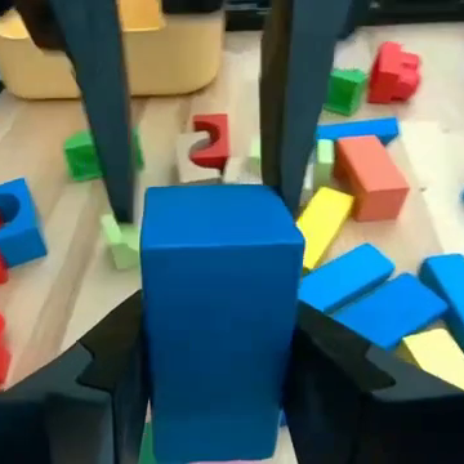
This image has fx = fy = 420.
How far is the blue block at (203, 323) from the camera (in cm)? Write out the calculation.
True size ≈ 2.9 cm
Edge pixels: (145, 325), (296, 320)
Size in pixels = √((296 − 145)² + (325 − 320)²) = 151 px
Distance from the camera = focal length × true size / size in pixels = 420 × 2.9 / 151 = 8.1 cm
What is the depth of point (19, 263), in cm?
30.1
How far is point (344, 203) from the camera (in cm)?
28.6
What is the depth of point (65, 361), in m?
0.068
